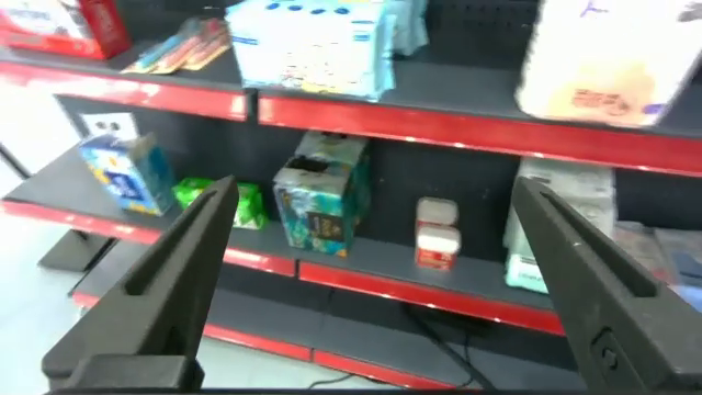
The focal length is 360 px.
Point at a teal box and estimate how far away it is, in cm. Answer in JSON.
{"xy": [127, 164], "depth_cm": 75.9}
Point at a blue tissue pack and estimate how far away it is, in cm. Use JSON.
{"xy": [313, 44], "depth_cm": 43.8}
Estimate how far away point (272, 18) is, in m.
0.440
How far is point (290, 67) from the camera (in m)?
0.467
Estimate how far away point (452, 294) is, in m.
0.718
